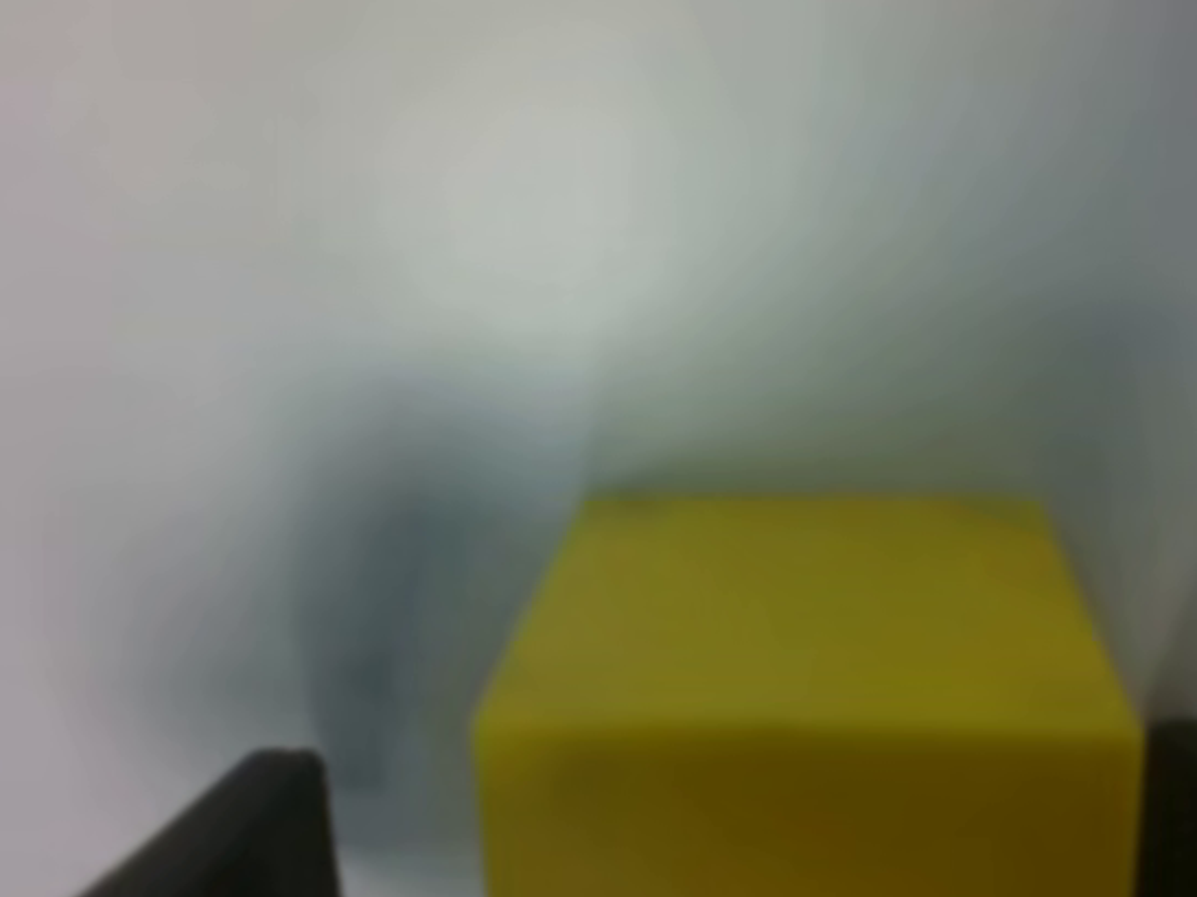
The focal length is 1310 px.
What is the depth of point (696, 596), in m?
0.102
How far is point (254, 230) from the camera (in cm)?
11.4
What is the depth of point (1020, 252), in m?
0.106
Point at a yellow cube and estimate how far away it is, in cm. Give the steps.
Pixel: (804, 731)
Edge pixels: (475, 743), (1141, 743)
Size in the image = 1141 − 475 = 666 px
True size ≈ 4.3 cm
Depth = focal length × true size ÷ size in the image = 1310 × 4.3 ÷ 666 = 8.5 cm
